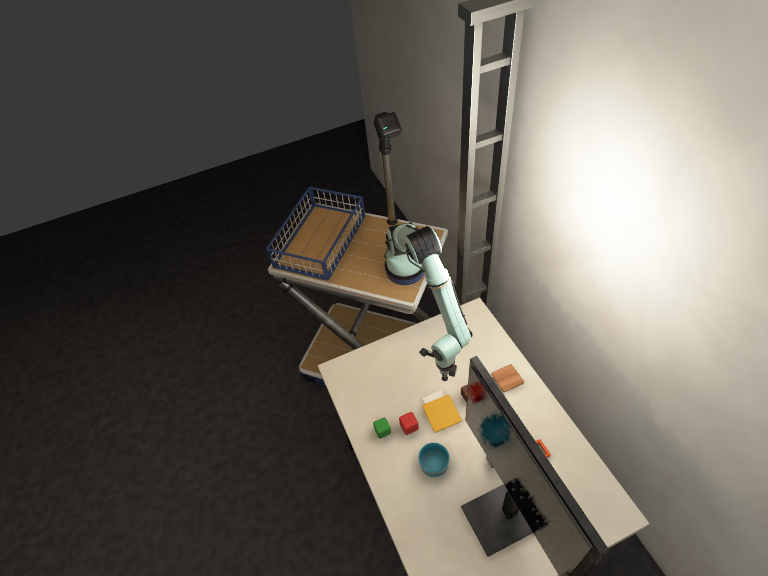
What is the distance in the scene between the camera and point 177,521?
104.25 inches

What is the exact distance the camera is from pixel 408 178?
3.547 meters

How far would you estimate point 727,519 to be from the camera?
5.901ft

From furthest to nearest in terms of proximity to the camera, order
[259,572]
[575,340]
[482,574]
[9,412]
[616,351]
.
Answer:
[9,412]
[259,572]
[575,340]
[616,351]
[482,574]

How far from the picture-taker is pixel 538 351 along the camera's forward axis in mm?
2679

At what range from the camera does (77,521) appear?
268.9cm

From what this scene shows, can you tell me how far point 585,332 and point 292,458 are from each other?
1614mm

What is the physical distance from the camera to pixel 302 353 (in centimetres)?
322.9

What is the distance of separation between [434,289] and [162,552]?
1.935 meters

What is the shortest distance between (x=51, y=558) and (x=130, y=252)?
2.084 m

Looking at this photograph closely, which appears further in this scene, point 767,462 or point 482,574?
point 482,574

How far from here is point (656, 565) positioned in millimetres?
2354

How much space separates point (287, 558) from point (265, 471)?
44.9 centimetres

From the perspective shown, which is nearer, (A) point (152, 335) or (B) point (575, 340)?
(B) point (575, 340)

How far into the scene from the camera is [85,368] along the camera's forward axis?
3290 mm

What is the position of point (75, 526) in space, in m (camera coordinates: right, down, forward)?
(-1.547, 1.196, 2.673)

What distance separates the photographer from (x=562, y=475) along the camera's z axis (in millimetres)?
1909

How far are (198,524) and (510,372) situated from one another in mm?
1712

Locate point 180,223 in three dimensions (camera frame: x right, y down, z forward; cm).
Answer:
(-156.1, -49.5, 408.9)

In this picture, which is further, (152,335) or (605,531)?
(152,335)

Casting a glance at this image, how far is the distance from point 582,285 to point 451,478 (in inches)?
35.21

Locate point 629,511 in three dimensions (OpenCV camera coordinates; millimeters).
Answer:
(835, 760, 1814)

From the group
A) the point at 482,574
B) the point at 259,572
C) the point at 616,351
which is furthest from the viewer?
the point at 259,572
